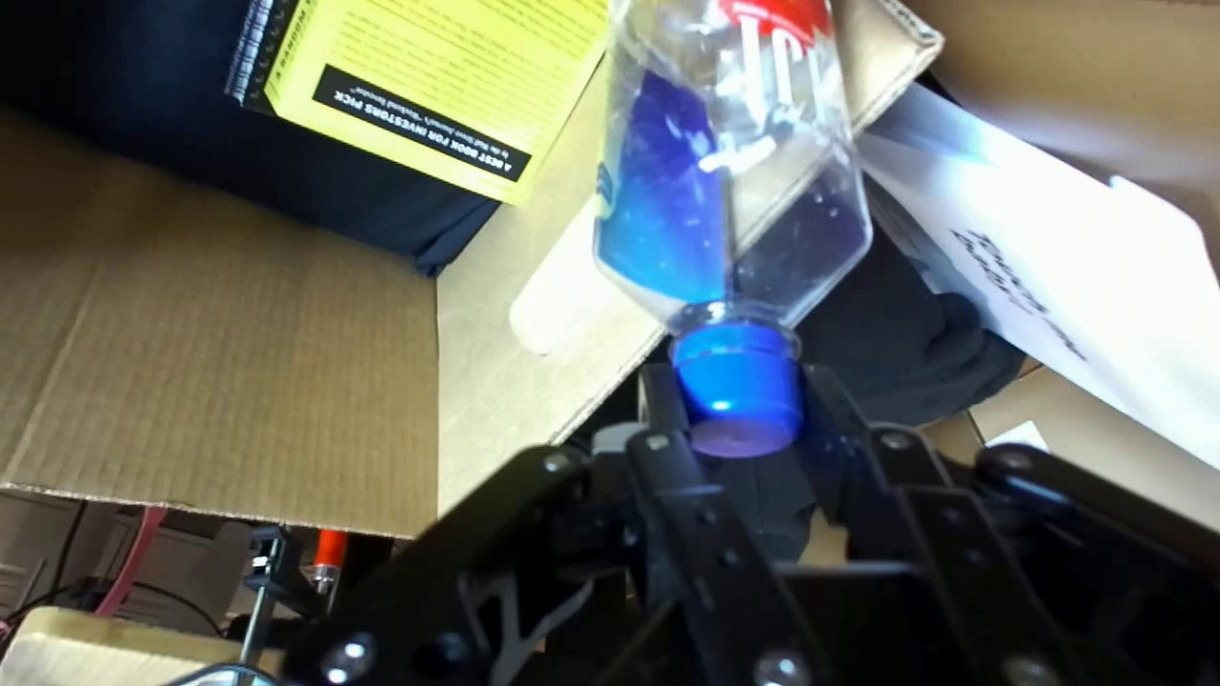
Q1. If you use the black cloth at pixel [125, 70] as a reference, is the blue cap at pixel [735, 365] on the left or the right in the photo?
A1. Right.

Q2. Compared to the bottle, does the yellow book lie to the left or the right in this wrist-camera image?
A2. Left.

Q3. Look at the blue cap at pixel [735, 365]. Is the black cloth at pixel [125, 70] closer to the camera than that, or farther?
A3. Farther.

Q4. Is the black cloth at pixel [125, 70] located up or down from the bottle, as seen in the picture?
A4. Up.

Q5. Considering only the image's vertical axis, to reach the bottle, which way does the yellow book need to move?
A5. Down.

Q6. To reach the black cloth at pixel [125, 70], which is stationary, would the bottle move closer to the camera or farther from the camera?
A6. Farther.

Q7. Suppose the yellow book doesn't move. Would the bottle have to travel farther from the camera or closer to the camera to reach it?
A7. Farther.

